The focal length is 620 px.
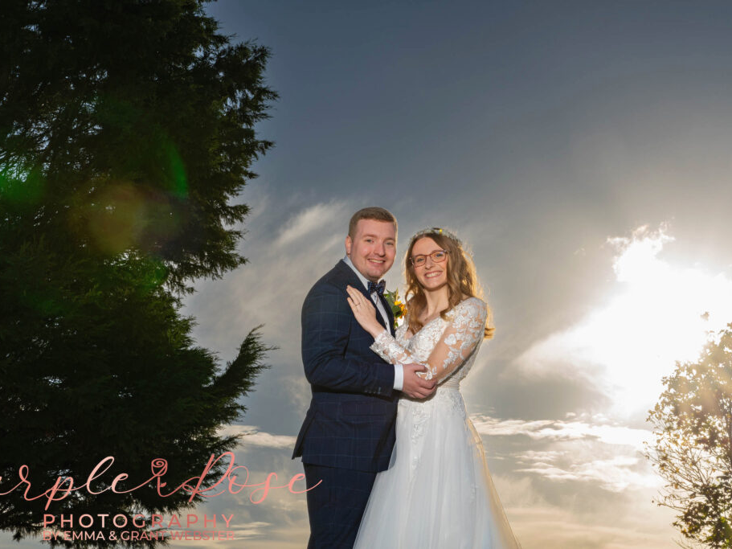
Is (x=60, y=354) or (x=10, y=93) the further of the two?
(x=10, y=93)

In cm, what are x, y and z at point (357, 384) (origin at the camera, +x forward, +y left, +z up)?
(413, 6, -74)

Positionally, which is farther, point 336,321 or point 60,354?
point 60,354

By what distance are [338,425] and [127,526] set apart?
10.7 meters

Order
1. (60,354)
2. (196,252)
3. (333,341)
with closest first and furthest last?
(333,341)
(60,354)
(196,252)

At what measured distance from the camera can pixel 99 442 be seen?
11745 millimetres

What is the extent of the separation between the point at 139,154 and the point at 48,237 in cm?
272

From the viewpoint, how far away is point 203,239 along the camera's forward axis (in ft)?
52.6

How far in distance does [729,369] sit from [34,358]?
16019 mm

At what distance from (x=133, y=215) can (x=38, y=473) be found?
18.2 feet

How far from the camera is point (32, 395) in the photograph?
11.0m

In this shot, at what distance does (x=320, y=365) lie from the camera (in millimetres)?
4180

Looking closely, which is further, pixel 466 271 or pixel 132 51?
pixel 132 51

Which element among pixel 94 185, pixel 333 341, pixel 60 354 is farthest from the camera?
pixel 94 185

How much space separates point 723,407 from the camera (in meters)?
15.7

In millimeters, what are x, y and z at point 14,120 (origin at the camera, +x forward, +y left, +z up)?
(13572, 7861, 3428)

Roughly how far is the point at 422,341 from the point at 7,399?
10.3 metres

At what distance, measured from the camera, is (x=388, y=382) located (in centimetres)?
420

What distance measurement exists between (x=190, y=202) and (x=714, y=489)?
14471mm

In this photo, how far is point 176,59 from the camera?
16358 mm

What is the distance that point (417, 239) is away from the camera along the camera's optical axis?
199 inches

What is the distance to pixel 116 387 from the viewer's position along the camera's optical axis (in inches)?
483

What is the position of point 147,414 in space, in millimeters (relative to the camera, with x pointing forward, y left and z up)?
(11880, 4247, -2718)
